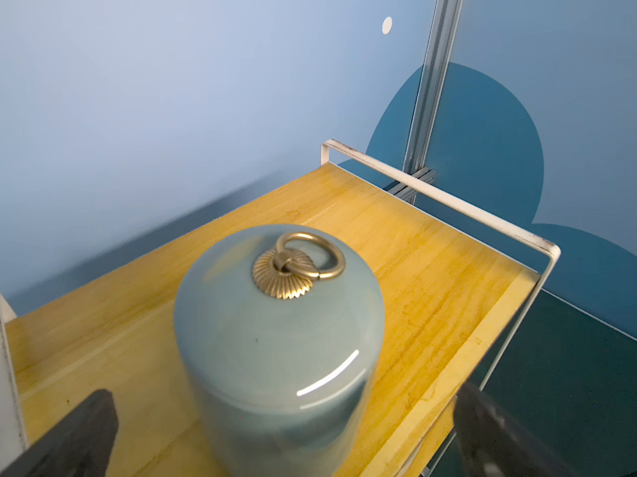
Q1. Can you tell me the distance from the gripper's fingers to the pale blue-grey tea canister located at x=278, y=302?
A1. 24 millimetres

